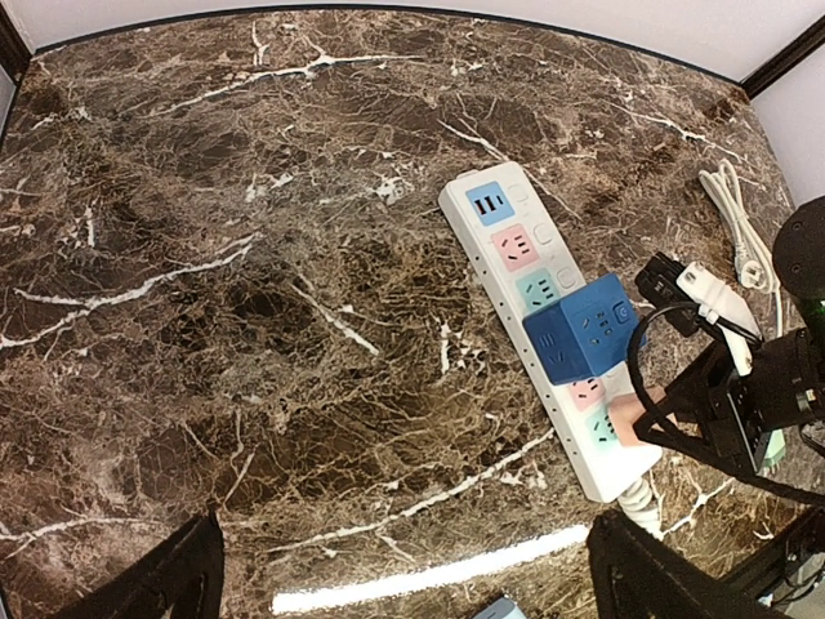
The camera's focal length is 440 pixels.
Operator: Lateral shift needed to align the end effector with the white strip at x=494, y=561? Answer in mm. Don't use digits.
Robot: Right seventy-two millimetres.
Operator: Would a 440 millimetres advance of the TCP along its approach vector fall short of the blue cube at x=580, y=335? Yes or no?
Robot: No.
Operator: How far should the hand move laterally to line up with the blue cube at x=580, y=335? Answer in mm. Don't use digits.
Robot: Right one hundred fifteen millimetres.
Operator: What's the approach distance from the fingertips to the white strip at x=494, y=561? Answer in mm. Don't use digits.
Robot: One hundred forty-five millimetres.
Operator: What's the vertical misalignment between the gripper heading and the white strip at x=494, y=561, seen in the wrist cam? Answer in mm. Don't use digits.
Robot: Down two hundred twenty-nine millimetres.
